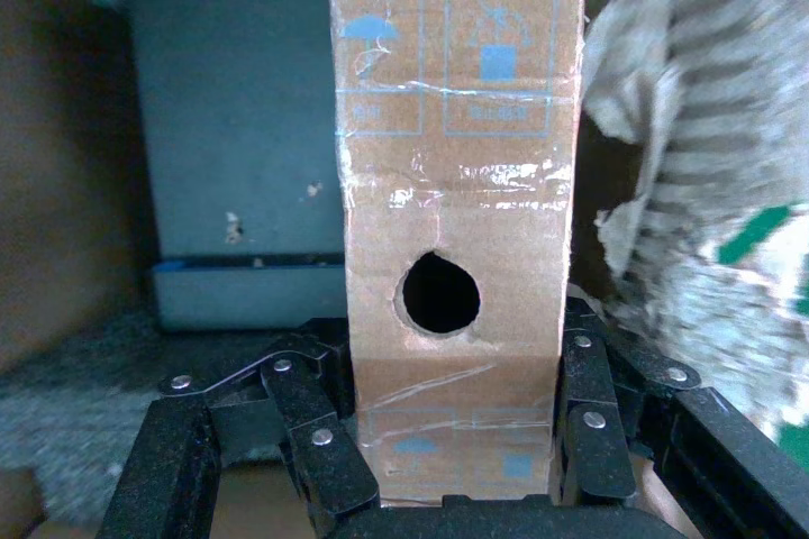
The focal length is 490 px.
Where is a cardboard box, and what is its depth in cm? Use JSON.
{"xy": [457, 67], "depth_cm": 10.1}
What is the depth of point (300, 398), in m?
0.099
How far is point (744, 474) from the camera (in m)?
0.083
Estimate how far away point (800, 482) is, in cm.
8.0
